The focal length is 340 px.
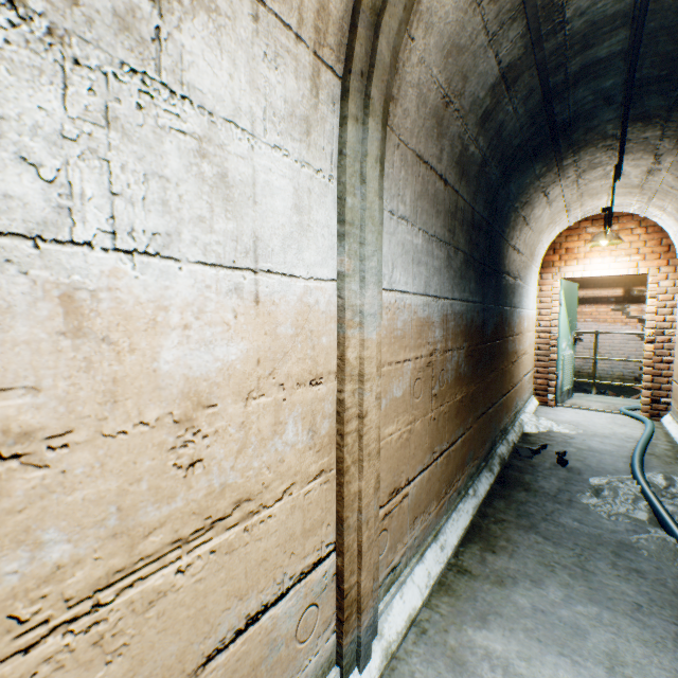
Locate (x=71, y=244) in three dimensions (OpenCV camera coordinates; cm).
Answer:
(-46, -16, 58)

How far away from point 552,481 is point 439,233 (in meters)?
2.59

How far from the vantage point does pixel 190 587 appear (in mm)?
783

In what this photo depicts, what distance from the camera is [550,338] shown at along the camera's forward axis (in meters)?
5.59

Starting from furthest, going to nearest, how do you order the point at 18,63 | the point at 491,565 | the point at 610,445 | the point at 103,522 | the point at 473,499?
1. the point at 610,445
2. the point at 473,499
3. the point at 491,565
4. the point at 103,522
5. the point at 18,63

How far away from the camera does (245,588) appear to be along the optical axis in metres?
0.91

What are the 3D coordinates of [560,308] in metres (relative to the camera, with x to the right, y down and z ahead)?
(3.66, -0.50, 5.59)

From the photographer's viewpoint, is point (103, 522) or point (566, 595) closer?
point (103, 522)

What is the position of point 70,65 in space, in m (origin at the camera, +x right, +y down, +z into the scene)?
(-0.45, -0.46, 0.57)

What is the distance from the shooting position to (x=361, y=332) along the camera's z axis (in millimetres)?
1240

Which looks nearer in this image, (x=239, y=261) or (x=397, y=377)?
(x=239, y=261)

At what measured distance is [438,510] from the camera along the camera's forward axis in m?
2.14

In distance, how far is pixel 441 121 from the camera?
1.75 m

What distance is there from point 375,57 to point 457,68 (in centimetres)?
76

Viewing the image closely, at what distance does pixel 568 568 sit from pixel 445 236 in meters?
2.10

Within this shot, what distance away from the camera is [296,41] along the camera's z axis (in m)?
0.96

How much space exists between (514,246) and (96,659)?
4282 mm

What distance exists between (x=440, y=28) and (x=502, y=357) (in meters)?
2.95

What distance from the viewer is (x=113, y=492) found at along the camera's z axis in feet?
2.12

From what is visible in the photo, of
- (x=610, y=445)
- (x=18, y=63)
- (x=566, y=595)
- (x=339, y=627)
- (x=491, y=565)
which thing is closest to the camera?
(x=18, y=63)

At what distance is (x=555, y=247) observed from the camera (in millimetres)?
5504

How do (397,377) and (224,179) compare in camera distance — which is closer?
(224,179)

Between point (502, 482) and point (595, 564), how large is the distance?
3.32 feet
